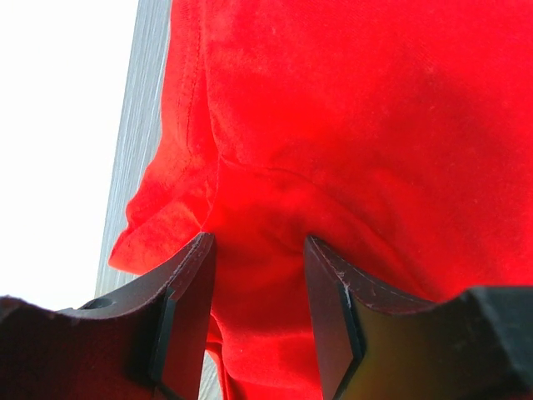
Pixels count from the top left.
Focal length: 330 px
Identify whether the red t-shirt at (375, 100) is left or right of the gripper in the image. Answer in a sentence.
To reach the red t-shirt at (375, 100), the hand has to go right.
How far does the arm still need to advance before the fingertips are even with the red t-shirt at (375, 100) (centimeters)? Answer in a sentence.
Only counting the approach direction, the red t-shirt at (375, 100) is forward of the fingertip plane by 1.6 cm.
